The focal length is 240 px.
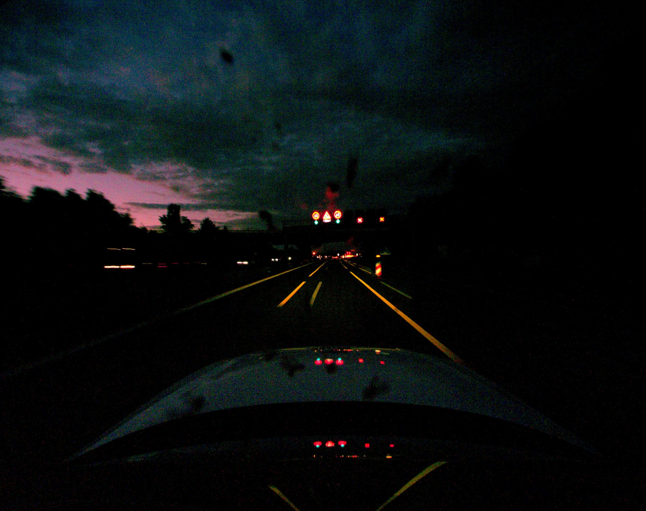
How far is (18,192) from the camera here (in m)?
30.5

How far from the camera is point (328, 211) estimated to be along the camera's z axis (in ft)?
130

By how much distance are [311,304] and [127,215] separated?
5267cm

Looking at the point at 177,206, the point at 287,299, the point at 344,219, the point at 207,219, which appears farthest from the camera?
the point at 207,219

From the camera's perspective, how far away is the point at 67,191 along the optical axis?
130 feet

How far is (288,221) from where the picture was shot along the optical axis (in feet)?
133

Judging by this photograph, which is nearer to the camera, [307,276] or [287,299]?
[287,299]

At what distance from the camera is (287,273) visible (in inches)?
846

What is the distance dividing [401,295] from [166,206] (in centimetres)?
8015

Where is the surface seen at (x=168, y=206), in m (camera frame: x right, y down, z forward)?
(-46.57, -13.78, 70.87)

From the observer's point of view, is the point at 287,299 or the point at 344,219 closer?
the point at 287,299

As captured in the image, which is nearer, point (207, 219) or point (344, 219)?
point (344, 219)

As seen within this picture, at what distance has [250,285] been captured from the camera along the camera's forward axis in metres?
12.9

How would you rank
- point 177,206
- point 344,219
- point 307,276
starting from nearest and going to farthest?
1. point 307,276
2. point 344,219
3. point 177,206

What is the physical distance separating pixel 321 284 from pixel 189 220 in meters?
71.5

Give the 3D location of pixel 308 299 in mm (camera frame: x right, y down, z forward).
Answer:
(-665, 1585, 8532)

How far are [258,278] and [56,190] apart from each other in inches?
1631

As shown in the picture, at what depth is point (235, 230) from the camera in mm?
58436

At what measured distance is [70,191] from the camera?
40591 millimetres

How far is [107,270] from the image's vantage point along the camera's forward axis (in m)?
31.6

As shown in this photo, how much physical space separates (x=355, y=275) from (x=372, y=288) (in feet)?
24.0

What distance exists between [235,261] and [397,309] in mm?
69529

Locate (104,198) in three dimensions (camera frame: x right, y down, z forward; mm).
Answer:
(-40561, -9861, 43977)
